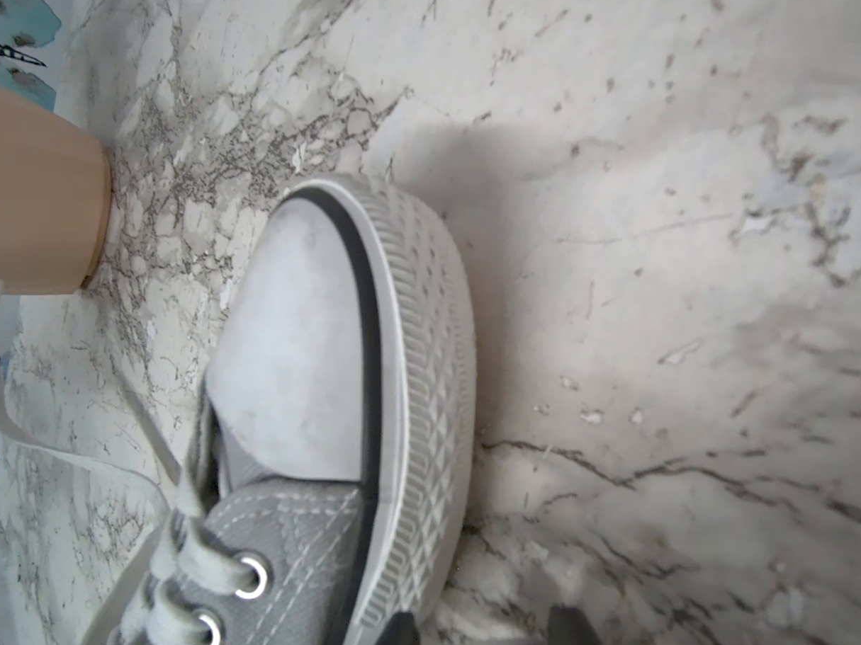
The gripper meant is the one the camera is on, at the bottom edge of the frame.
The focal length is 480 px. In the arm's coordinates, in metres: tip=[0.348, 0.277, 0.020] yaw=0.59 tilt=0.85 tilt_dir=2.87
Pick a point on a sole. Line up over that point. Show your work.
Sole: at (424, 309)
Going straight down, the gripper lands at: (513, 623)
Error right in the image ≈ -0.002 m
Error up in the image ≈ 0.062 m
Image right, in the arm's axes = (cos(yaw), sin(yaw)) = (cos(0.59), sin(0.59)) = (0.831, 0.556)
Image up, in the arm's axes = (-sin(yaw), cos(yaw)) = (-0.556, 0.831)
Move = error right × image right + error up × image up = -0.002 × (0.831, 0.556) + 0.062 × (-0.556, 0.831) = (-0.036, 0.050) m
Goal = tip + move = (0.348, 0.277) + (-0.036, 0.050) = (0.312, 0.327) m
Length of the move = √((-0.036)² + 0.050²) = 0.062 m
Lined up before moving (within 0.02 m)? 0.062 ≥ 0.02, so no
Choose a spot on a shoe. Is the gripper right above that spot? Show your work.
Shoe: at (306, 539)
Going straight down, the gripper lands at: (513, 623)
Error right in the image ≈ -0.025 m
Error up in the image ≈ 0.019 m
Image right, in the arm's axes = (cos(yaw), sin(yaw)) = (cos(0.59), sin(0.59)) = (0.831, 0.556)
Image up, in the arm's axes = (-sin(yaw), cos(yaw)) = (-0.556, 0.831)
Move = error right × image right + error up × image up = -0.025 × (0.831, 0.556) + 0.019 × (-0.556, 0.831) = (-0.031, 0.002) m
Goal = tip + move = (0.348, 0.277) + (-0.031, 0.002) = (0.317, 0.279) m
Length of the move = √((-0.031)² + 0.002²) = 0.031 m
Lined up (within 0.02 m)? 0.031 ≥ 0.02, so no
